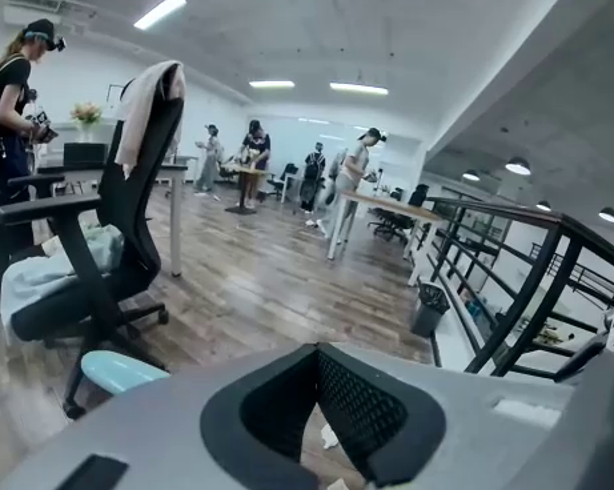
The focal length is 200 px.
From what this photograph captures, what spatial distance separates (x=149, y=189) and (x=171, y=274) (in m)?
0.986

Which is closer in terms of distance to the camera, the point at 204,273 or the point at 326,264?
the point at 204,273

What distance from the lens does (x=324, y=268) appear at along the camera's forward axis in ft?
6.434

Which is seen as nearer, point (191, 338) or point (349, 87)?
point (191, 338)

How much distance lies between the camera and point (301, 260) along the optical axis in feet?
6.619

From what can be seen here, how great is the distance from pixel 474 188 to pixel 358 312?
698.4 centimetres

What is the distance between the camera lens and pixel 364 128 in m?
4.540

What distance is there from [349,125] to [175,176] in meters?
4.869

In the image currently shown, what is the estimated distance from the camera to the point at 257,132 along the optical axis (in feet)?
10.278

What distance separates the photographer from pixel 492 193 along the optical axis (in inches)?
201.43

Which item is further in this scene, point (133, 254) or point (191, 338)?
point (191, 338)

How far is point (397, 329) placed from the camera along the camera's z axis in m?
1.263

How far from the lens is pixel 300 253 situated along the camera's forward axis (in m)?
2.170

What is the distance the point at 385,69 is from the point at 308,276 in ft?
15.555

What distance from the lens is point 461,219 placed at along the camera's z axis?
163.8 centimetres

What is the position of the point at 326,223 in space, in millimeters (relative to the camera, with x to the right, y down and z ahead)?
(297, -330, 2990)

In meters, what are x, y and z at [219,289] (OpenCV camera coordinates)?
(-0.597, 0.303, 1.300)
